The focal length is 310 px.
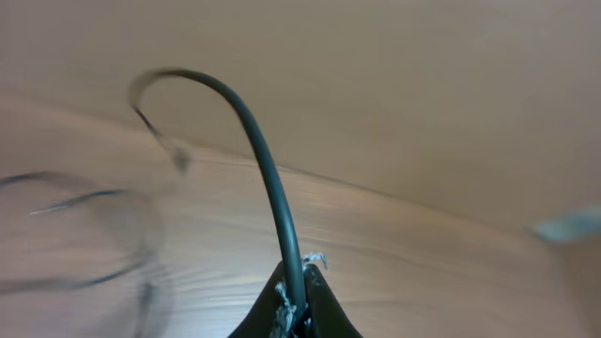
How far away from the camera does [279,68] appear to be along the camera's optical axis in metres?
0.503

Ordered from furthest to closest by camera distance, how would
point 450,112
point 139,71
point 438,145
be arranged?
1. point 438,145
2. point 450,112
3. point 139,71

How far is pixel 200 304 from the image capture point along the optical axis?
1.592ft

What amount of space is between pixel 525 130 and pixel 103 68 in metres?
0.788

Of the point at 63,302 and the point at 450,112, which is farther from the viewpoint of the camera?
the point at 450,112

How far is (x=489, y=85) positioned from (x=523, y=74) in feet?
0.163

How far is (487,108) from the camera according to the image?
1.829 ft

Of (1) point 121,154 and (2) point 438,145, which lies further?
(2) point 438,145

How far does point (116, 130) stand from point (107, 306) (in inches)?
12.78

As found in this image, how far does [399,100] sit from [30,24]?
599mm

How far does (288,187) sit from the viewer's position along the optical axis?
0.677 meters

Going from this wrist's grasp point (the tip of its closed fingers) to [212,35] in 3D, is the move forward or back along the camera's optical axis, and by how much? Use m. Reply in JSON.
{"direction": "forward", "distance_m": 0.364}

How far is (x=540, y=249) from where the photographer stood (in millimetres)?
913

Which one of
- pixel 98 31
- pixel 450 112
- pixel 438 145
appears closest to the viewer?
pixel 98 31

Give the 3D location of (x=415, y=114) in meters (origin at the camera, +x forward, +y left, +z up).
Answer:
(0.574, -0.215, 0.105)

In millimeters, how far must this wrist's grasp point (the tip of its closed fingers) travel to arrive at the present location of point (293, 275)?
15

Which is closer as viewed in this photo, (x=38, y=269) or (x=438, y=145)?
(x=38, y=269)

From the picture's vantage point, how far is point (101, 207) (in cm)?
50.4

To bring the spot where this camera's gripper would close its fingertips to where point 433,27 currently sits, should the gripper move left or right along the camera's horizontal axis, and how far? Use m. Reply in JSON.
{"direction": "right", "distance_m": 0.192}

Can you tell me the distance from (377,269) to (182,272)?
0.389 metres

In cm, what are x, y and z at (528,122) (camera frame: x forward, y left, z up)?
(58.0, -43.5, 9.1)

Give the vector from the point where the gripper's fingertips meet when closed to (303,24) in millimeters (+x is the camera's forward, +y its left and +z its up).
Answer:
(348, -4, 245)

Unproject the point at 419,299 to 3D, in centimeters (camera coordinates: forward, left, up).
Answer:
(65.0, -25.2, -27.7)

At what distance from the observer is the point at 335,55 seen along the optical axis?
0.481m

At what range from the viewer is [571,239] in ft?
2.996

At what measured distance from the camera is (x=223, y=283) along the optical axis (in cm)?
51.6

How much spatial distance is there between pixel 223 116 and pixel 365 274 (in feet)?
1.416
